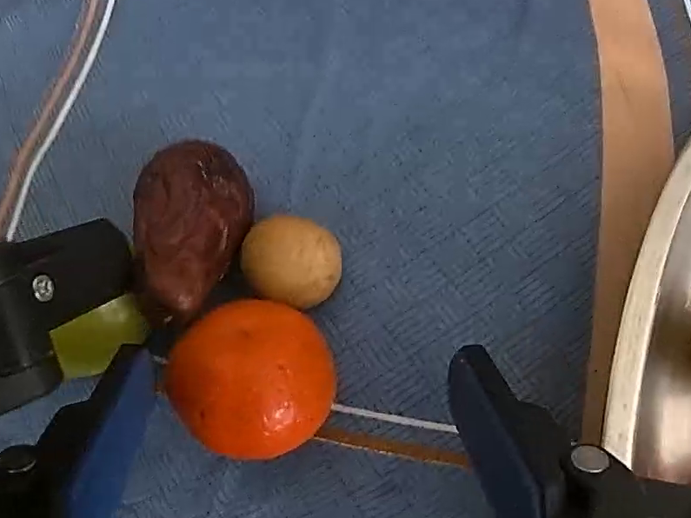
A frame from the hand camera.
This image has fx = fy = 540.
The orange near 249,377 and the green fruit near 84,346 sit about 0.05 meters from each other.
To fit around the orange near 249,377, the fingers should spread 0.04 meters.
